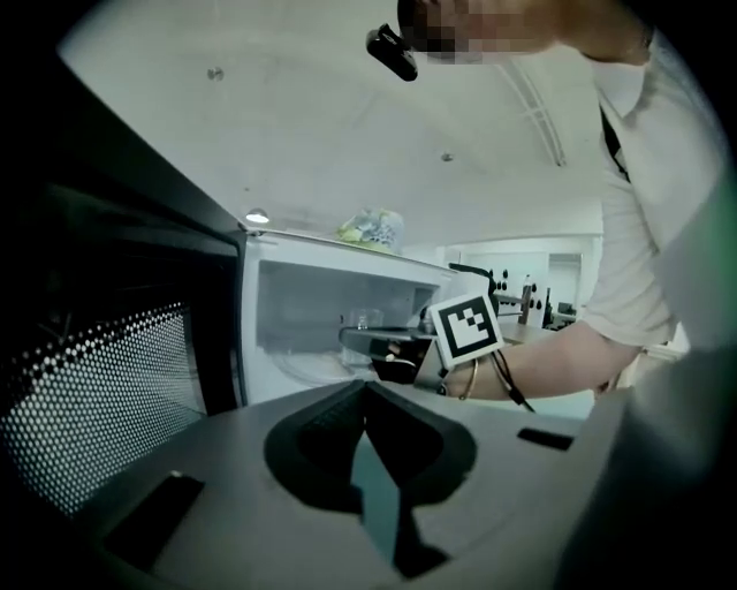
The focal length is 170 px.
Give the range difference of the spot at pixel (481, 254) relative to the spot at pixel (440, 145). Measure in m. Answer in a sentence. Depth difference is 2.29 metres.
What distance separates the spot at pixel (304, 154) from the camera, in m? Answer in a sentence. That's 2.78 metres.
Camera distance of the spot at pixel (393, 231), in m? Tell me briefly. 0.25 metres or so.
